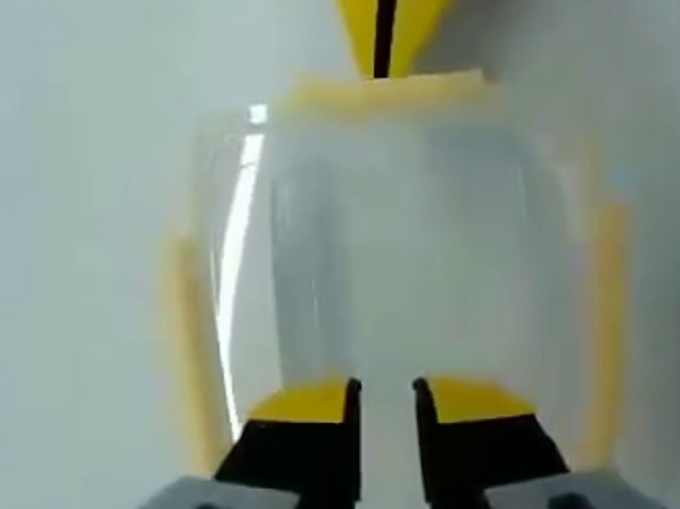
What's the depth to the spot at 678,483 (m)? 0.188 m
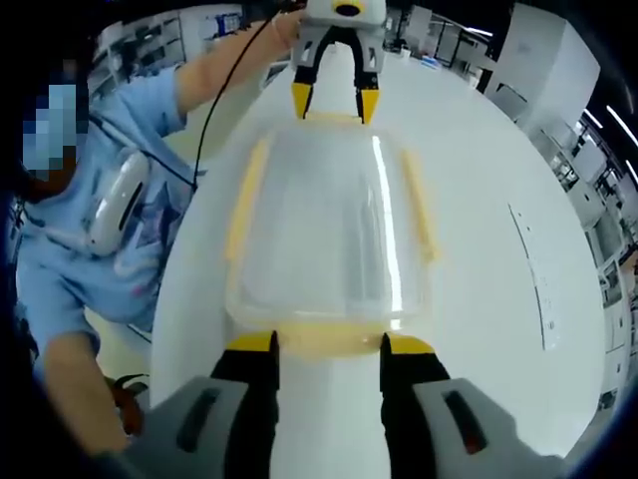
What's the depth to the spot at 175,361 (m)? 0.155 m
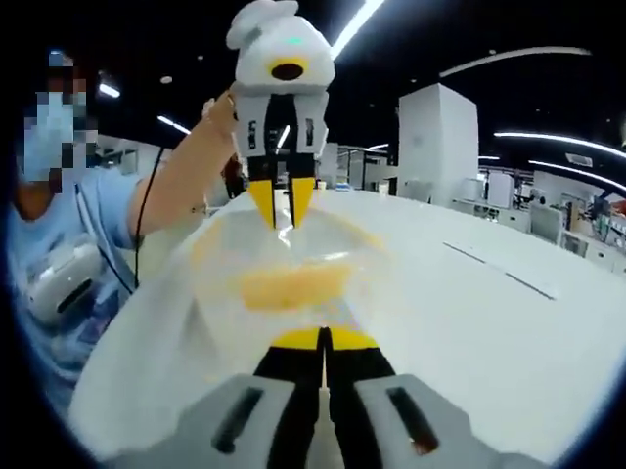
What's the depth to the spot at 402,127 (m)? 3.163 m
